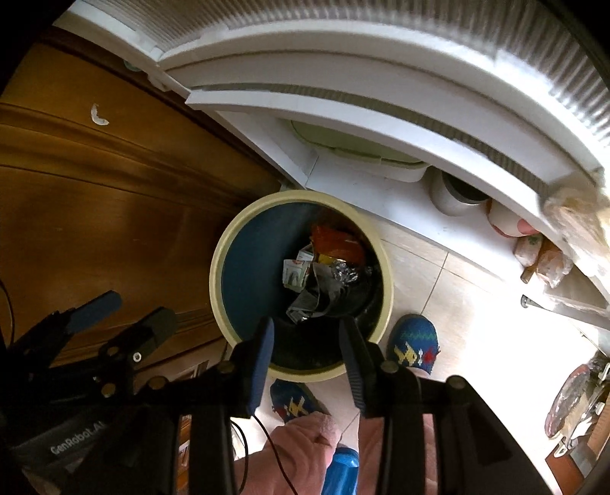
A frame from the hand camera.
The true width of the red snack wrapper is 46 mm.
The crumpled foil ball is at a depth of 376 mm.
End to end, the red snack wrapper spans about 95 mm.
